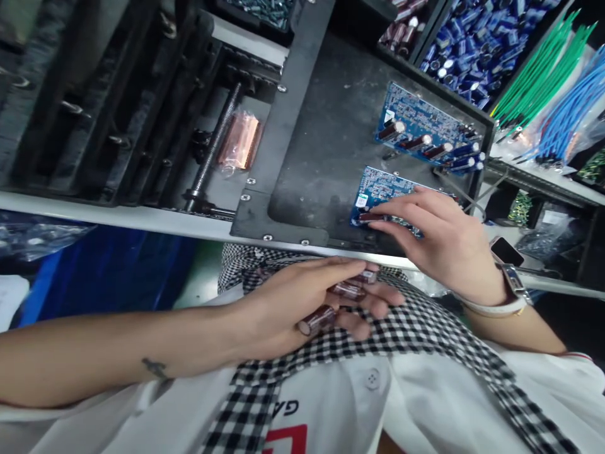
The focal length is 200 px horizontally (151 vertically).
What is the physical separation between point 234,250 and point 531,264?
93.0 cm

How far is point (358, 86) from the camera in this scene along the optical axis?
0.671ft

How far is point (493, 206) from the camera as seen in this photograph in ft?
1.60

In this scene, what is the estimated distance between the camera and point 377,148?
21.7 cm

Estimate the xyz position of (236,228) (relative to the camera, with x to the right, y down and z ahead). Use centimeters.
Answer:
(-4.4, 0.1, 14.8)

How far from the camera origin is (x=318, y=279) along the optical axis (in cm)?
14.4

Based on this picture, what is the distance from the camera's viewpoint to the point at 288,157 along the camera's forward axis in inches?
7.70

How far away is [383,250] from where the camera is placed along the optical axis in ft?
0.74

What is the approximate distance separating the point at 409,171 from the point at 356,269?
0.18 metres

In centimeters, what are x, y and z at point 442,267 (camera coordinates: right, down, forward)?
(11.5, 4.5, 14.7)

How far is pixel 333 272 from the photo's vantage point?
0.502 feet

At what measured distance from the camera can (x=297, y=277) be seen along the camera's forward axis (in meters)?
0.14

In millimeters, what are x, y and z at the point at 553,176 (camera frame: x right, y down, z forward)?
(590, -160, 376)

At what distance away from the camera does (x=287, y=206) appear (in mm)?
198
